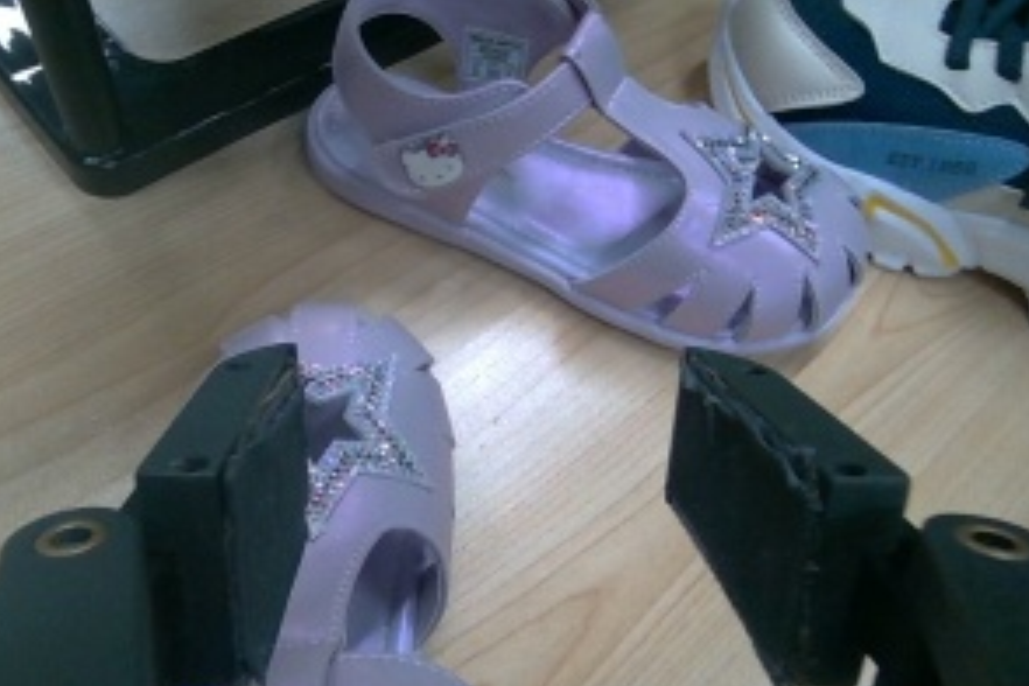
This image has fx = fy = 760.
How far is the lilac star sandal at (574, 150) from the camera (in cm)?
21.4
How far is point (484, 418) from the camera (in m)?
0.219
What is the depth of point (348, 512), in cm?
14.7
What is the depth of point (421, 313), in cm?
23.0
